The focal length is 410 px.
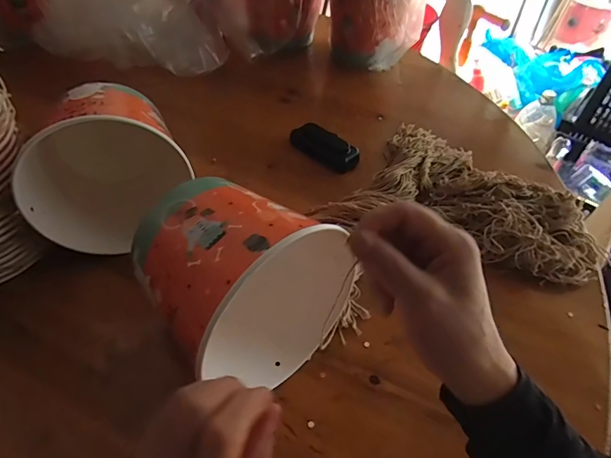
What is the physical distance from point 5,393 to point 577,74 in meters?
2.225

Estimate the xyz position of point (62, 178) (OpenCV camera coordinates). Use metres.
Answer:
(-0.310, -0.065, 0.524)

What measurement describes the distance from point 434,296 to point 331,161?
0.390 m

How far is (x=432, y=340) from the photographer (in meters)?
0.238

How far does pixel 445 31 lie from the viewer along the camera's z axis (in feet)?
4.365

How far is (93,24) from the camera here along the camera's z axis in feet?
2.386

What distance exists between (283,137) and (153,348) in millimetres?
361

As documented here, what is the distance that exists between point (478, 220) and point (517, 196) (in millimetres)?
64

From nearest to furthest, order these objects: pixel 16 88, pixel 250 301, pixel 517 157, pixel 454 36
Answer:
pixel 250 301
pixel 517 157
pixel 16 88
pixel 454 36

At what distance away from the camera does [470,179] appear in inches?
21.17

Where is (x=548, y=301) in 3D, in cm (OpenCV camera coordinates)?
(26.5, 7.9, 44.8)

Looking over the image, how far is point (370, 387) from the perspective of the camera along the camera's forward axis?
14.84 inches

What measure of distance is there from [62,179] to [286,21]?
48.3 cm

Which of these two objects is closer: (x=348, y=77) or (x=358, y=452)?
(x=358, y=452)

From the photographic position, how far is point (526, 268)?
460mm

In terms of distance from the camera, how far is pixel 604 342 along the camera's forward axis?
41.9 centimetres

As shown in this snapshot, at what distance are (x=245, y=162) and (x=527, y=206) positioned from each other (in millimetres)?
378

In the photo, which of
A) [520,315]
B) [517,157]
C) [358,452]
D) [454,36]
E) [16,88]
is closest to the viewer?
[358,452]

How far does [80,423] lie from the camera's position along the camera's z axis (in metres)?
0.349

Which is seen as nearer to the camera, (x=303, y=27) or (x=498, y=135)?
(x=498, y=135)

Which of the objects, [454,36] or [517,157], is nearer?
[517,157]

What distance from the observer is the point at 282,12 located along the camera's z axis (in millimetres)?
741

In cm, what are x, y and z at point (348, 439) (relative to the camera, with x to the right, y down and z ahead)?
(3.7, 17.8, 34.8)
